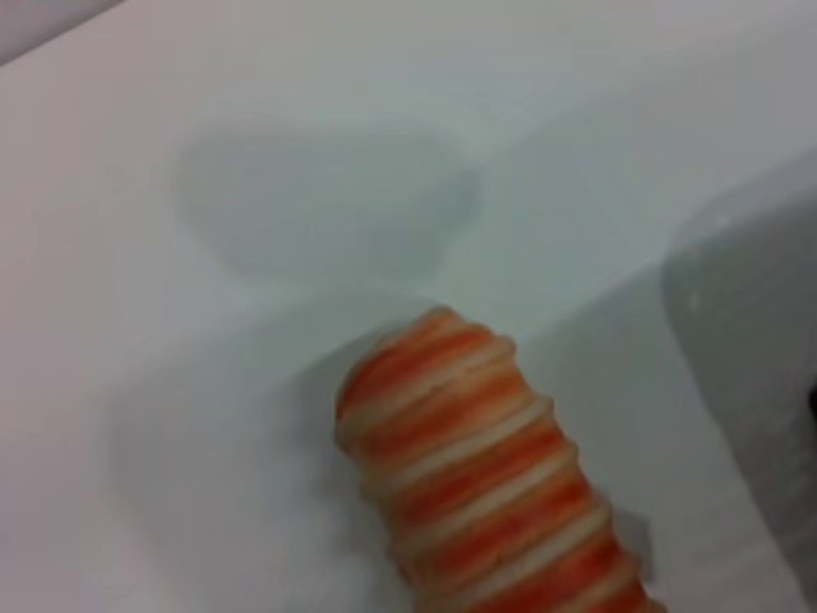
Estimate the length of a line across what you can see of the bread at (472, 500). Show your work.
Real span ~ 6.1 cm
Opposite edges: (389, 544), (576, 446)
Apparent span = sqrt((576 - 389)**2 + (544 - 446)**2) = 211 px
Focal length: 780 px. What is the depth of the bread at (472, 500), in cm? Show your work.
Distance = focal length * real span / apparent span = 780 * 6.1 / 211 = 22.5 cm
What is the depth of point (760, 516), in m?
0.253
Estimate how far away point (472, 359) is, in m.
0.223
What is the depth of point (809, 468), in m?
0.255
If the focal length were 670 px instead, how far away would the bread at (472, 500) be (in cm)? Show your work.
Distance = focal length * real span / apparent span = 670 * 6.1 / 211 = 19.4 cm
